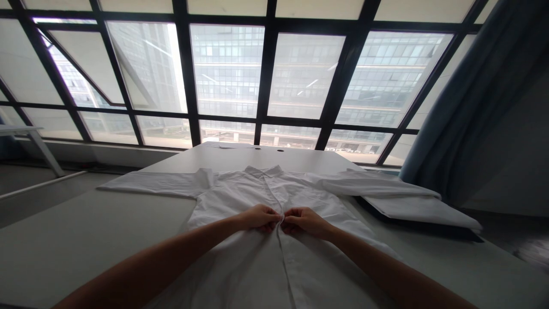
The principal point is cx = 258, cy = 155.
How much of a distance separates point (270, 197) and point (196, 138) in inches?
68.13

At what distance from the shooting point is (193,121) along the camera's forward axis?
67.61 inches

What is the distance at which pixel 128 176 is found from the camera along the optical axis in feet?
1.93

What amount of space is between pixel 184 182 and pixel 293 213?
442mm

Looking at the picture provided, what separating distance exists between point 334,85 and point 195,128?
1741 millimetres

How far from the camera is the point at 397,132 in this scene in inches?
70.15

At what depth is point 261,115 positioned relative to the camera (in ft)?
5.01

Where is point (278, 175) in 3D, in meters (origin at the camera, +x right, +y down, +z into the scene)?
(0.098, 0.128, 0.669)

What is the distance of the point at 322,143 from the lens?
179.1 cm

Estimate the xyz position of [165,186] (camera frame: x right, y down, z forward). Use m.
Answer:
(-0.353, 0.153, 0.523)

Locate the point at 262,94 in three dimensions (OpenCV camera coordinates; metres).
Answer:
(0.042, -0.871, 1.469)

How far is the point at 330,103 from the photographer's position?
5.049ft

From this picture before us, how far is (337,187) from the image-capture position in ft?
1.83

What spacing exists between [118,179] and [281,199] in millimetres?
654

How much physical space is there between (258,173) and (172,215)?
0.39m

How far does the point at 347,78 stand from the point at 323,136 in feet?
2.69

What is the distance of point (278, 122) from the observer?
160.0 cm

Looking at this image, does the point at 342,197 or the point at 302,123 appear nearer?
the point at 342,197

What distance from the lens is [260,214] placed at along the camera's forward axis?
32.7cm
